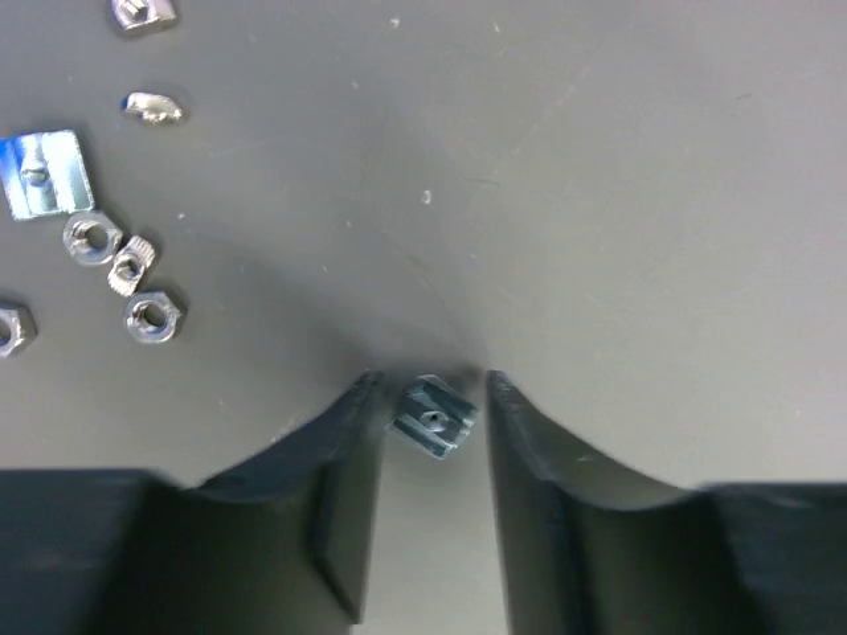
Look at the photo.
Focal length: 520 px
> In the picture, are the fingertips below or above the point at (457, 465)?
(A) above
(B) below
(A)
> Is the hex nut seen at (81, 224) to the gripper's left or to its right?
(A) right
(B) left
(B)
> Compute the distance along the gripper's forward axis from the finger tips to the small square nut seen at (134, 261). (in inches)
0.6 in
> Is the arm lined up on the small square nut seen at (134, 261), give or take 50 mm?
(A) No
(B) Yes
(A)
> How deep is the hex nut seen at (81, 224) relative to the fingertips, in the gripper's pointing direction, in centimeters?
2.0 cm
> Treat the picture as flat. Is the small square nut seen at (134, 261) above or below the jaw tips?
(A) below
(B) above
(B)
